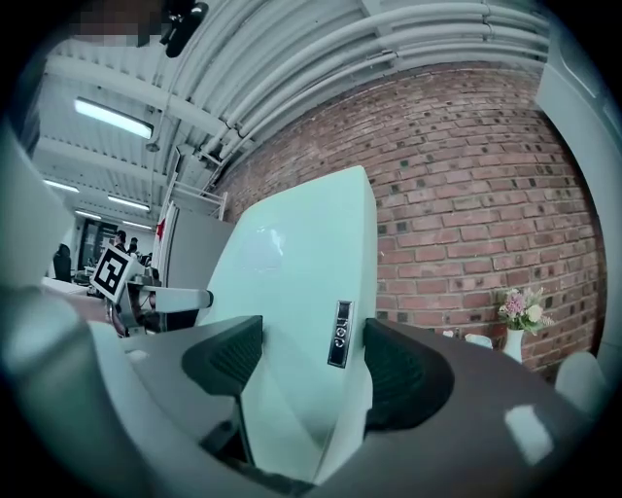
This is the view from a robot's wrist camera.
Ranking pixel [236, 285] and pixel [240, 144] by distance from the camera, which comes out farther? pixel [240, 144]
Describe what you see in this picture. A gripper with dark ridged fingers holds a pale mint-green object with a small metallic label, in an office-like room with a brick wall, overhead pipes, ceiling lights and a vase of flowers.
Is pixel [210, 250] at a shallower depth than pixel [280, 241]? no
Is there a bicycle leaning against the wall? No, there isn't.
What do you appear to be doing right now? Gripping a pale green object
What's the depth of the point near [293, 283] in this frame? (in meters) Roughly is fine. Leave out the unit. 0.11
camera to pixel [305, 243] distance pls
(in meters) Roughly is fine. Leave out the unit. 0.11
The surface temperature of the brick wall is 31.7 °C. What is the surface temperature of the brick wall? 31.7 °C
